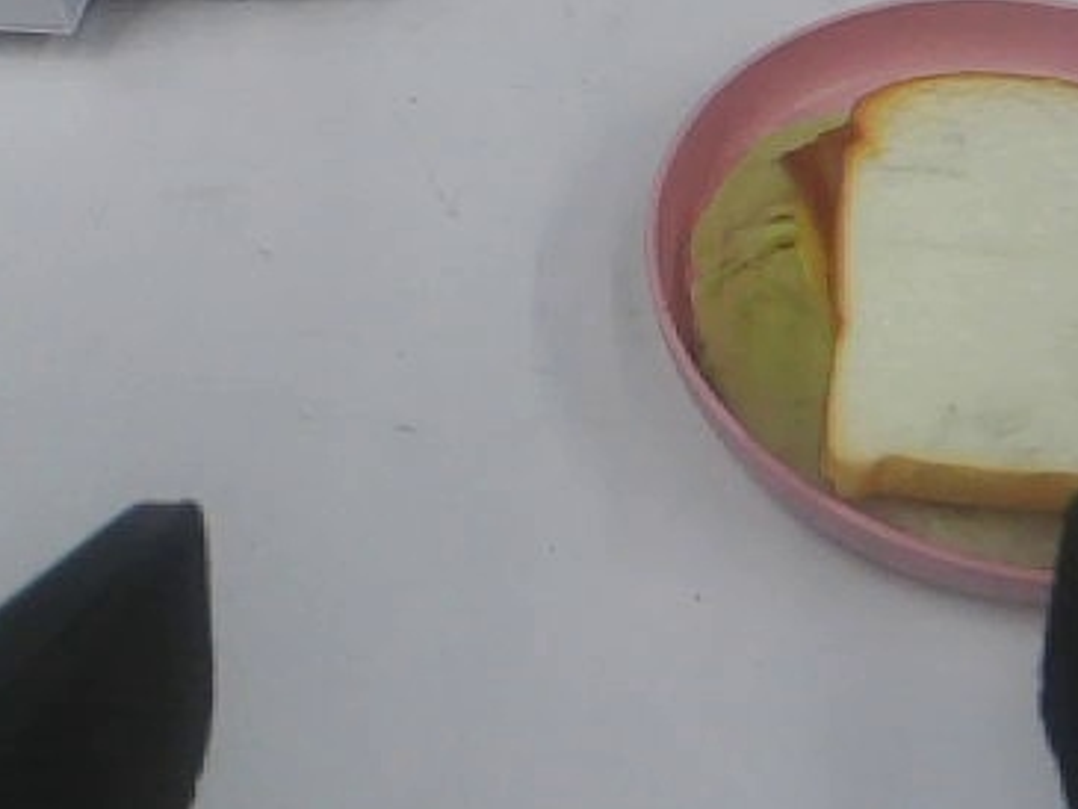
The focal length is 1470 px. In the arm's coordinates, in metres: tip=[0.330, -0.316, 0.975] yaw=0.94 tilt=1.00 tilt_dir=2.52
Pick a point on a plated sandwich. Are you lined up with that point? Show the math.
Plated sandwich: pixel (1029, 311)
Going straight down, the gripper lands: below the image
Error right in the image ≈ 0.104 m
Error up in the image ≈ 0.158 m
Image right, in the arm's axes = (cos(yaw), sin(yaw)) = (cos(0.94), sin(0.94)) = (0.590, 0.808)
Image up, in the arm's axes = (-sin(yaw), cos(yaw)) = (-0.808, 0.590)
Move = error right · image right + error up · image up = 0.104 · (0.590, 0.808) + 0.158 · (-0.808, 0.590) = (-0.066, 0.177) m
New position = tip + move = (0.330, -0.316) + (-0.066, 0.177) = (0.264, -0.139) m
Length of the move = √((-0.066)² + 0.177²) = 0.189 m
Lined up (within 0.02 m)? 0.189 ≥ 0.02, so no
